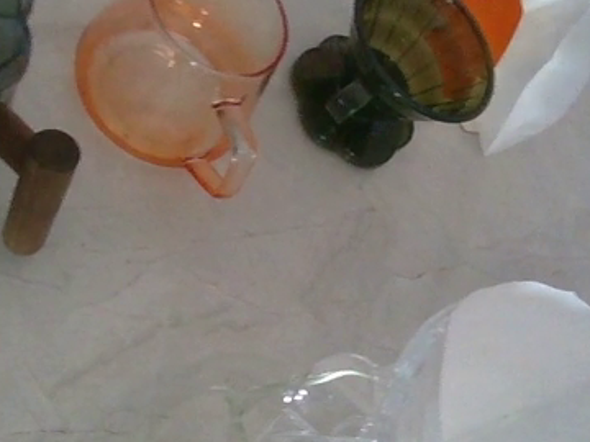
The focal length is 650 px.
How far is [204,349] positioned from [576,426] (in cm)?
20.1

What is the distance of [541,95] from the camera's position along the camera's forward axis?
1.561 feet

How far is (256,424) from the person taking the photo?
337mm

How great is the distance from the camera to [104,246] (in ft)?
1.069

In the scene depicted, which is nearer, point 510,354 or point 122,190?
point 510,354

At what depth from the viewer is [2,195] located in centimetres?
30.6

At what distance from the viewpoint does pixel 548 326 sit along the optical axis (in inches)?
7.24

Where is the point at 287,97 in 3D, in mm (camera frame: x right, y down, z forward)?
(-5, -81, 424)

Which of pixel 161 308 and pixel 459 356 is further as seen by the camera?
pixel 161 308

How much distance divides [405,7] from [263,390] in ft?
0.828

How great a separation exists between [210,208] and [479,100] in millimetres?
175

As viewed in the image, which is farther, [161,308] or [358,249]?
[358,249]

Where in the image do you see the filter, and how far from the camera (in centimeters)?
[543, 398], 17.6 centimeters

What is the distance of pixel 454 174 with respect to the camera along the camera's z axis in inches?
19.10

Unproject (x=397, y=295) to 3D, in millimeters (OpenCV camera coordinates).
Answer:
(65, 48, 417)

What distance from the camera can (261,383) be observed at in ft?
1.137

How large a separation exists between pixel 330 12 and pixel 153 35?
150 mm

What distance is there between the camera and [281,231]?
1.266 feet
